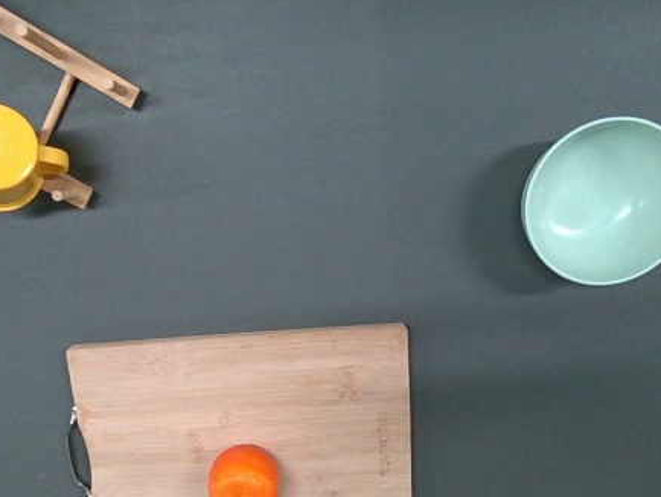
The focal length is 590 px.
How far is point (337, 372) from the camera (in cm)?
56.6
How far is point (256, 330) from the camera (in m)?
0.57
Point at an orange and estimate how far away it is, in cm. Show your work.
Position in the image: (244, 484)
Opposite edges: (207, 484), (279, 484)
Apparent size = 279 - 207 = 72 px
Physical size ~ 6.7 cm
Distance from the camera = focal length * physical size / apparent size = 590 * 6.7 / 72 = 54.9 cm
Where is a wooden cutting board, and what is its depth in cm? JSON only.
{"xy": [223, 391], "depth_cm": 57.8}
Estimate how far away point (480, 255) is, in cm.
54.3
